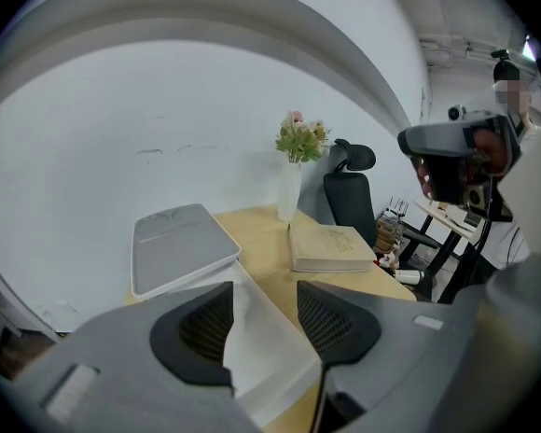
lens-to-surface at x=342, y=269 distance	325 millimetres
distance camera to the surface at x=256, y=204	630 millimetres
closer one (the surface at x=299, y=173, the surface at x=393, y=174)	the surface at x=299, y=173
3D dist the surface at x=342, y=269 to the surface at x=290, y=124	436 millimetres
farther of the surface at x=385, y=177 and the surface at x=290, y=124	the surface at x=385, y=177
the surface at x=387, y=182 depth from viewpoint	1515 millimetres
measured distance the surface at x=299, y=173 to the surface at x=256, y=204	257 millimetres
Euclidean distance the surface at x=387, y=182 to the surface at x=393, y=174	215 millimetres
